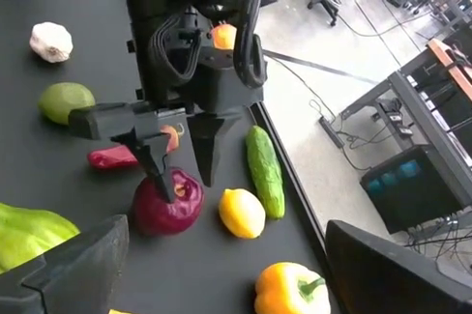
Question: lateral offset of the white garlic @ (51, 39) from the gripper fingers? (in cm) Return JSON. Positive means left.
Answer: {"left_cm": 19.5}

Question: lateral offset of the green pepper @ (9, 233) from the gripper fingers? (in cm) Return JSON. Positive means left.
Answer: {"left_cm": 16.5}

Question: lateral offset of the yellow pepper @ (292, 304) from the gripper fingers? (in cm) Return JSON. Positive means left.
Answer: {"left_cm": -8.6}

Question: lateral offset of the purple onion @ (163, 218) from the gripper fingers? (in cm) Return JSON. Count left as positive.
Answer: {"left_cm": 4.8}

